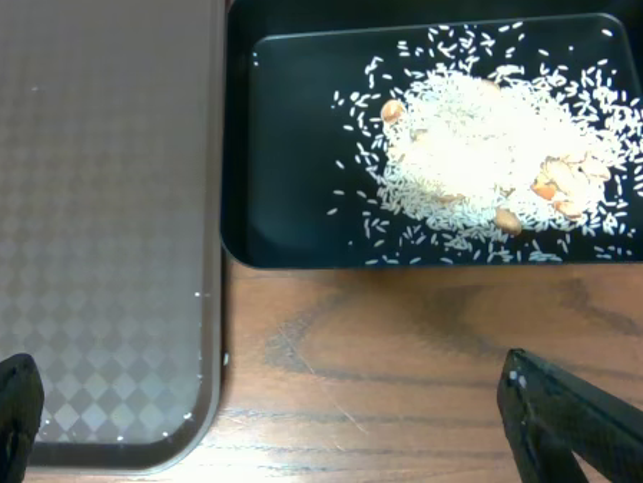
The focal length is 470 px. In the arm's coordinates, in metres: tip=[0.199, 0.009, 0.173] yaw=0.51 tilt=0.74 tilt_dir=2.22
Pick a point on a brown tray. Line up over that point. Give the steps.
Brown tray: at (15, 191)
Going straight down, the gripper lands at: (302, 378)
Error right in the image ≈ -0.199 m
Error up in the image ≈ 0.124 m
Image right, in the arm's axes = (cos(yaw), sin(yaw)) = (cos(0.51), sin(0.51)) = (0.873, 0.488)
Image up, in the arm's axes = (-sin(yaw), cos(yaw)) = (-0.488, 0.873)
Move = error right * image right + error up * image up = -0.199 * (0.873, 0.488) + 0.124 * (-0.488, 0.873) = (-0.234, 0.011) m
Goal = tip + move = (0.199, 0.009) + (-0.234, 0.011) = (-0.035, 0.020) m
Distance to move = sqrt((-0.234)^2 + 0.011^2) = 0.234 m
Lined up before the move (within 0.02 m)? 0.234 >= 0.02, so no
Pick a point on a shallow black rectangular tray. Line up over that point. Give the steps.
Shallow black rectangular tray: at (308, 26)
Going straight down, the gripper lands at: (302, 378)
Error right in the image ≈ 0.010 m
Error up in the image ≈ 0.234 m
Image right, in the arm's axes = (cos(yaw), sin(yaw)) = (cos(0.51), sin(0.51)) = (0.873, 0.488)
Image up, in the arm's axes = (-sin(yaw), cos(yaw)) = (-0.488, 0.873)
Move = error right * image right + error up * image up = 0.010 * (0.873, 0.488) + 0.234 * (-0.488, 0.873) = (-0.105, 0.209) m
Goal = tip + move = (0.199, 0.009) + (-0.105, 0.209) = (0.094, 0.218) m
Distance to move = sqrt((-0.105)^2 + 0.209^2) = 0.234 m
Lined up before the move (within 0.02 m)? 0.234 >= 0.02, so no
